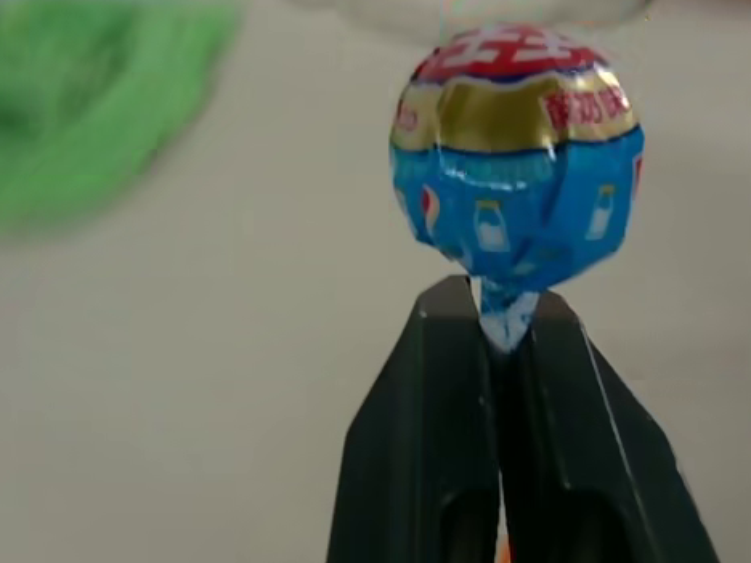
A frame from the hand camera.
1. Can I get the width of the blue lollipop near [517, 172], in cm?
About 2.8 centimetres, judging by the image.
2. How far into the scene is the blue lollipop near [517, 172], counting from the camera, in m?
0.065 metres or so.
